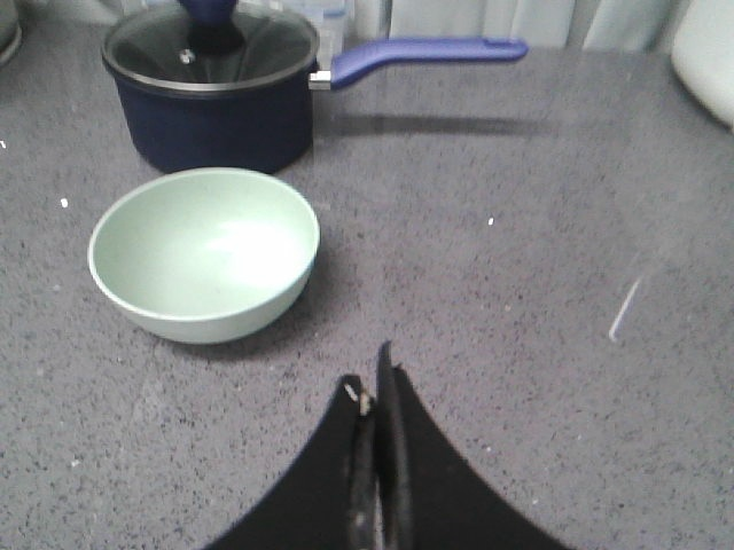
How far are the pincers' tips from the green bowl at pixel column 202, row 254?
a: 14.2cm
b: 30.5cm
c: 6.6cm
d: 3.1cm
b
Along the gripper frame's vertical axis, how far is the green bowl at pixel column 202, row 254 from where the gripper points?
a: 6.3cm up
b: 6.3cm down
b
